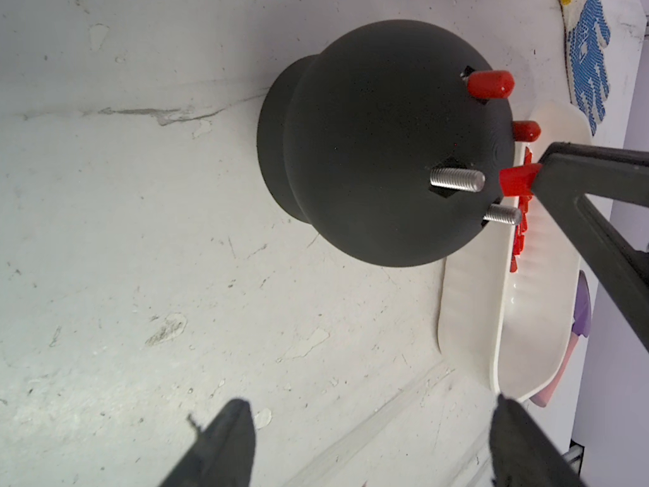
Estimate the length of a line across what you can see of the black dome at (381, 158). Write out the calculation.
Real size ≈ 10.5 cm
Opposite edges: (325, 239), (465, 41)
Size in the image = sqrt((465 - 325)^2 + (239 - 41)^2) = 242 px
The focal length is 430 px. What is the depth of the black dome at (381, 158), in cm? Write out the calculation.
Distance = focal length * real size / size in the image = 430 * 10.5 / 242 = 18.7 cm
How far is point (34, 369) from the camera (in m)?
0.173
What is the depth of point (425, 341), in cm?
36.8
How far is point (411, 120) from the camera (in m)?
0.169
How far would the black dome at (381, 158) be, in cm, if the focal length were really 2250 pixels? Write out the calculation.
Distance = focal length * real size / size in the image = 2250 * 10.5 / 242 = 97.6 cm
